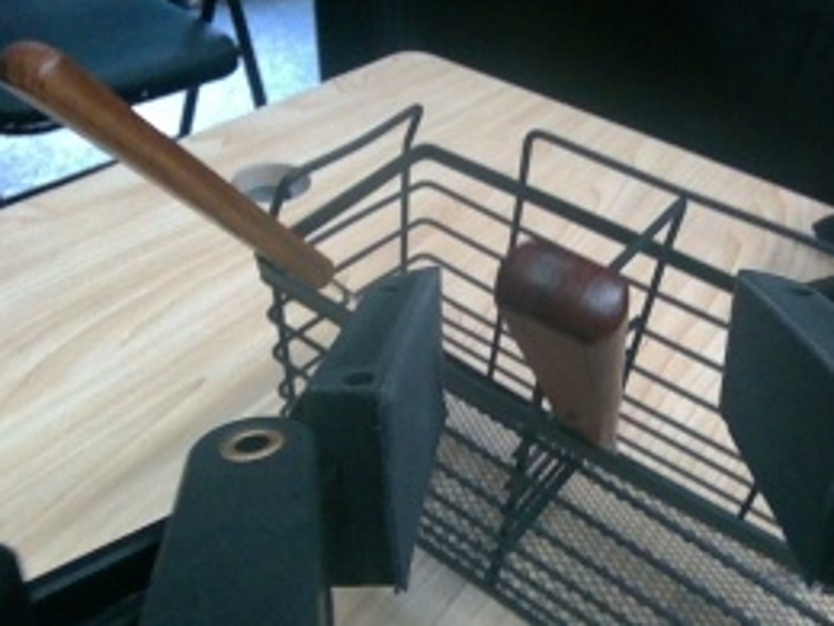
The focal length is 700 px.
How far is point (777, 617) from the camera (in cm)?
26.0
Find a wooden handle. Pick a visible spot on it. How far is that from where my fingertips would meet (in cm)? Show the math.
Where the fingertips would meet: pixel (586, 342), depth ≈ 11.2 cm
Wooden handle: pixel (43, 75), depth ≈ 13.0 cm
Ahead = object depth - fingertip depth = 13.0 - 11.2 = 1.8 cm
Right of the fingertips ≈ -10.0 cm
Down from the fingertips ≈ -4.9 cm
Straight-line distance = √(ahead² + right² + down²) = √(1.8² + (-10.0)² + (-4.9)²) = 11.3 cm
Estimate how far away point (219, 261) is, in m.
0.39
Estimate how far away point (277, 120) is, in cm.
51.8
